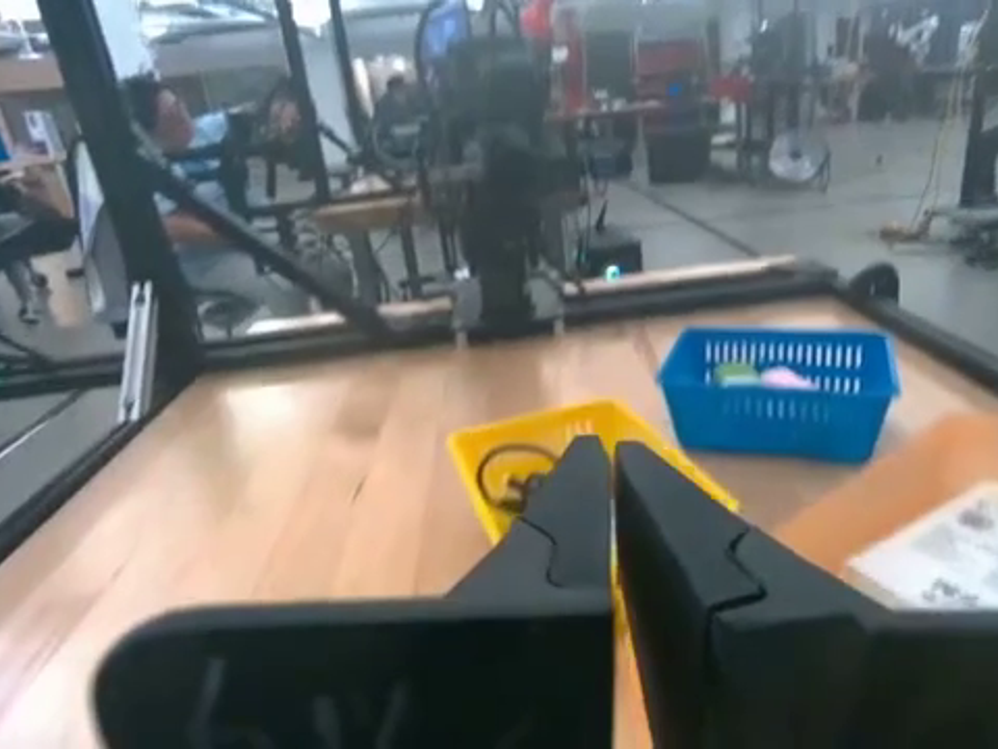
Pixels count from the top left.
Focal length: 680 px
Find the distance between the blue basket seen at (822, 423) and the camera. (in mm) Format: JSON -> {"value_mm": 434}
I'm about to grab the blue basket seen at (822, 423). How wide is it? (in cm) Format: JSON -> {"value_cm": 14.1}
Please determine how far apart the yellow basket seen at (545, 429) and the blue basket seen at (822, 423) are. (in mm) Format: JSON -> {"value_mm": 178}
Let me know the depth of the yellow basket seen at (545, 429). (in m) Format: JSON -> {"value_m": 0.432}
